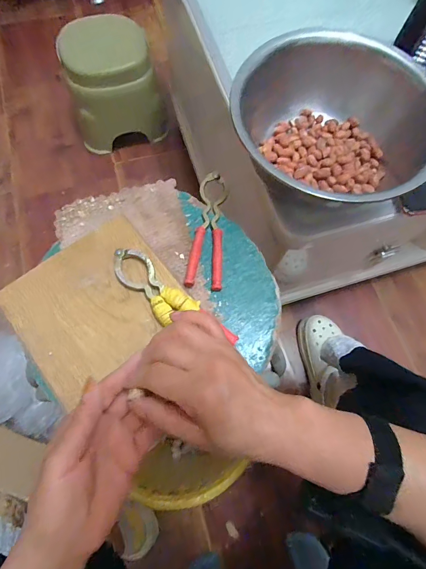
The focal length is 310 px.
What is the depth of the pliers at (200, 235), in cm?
37.7
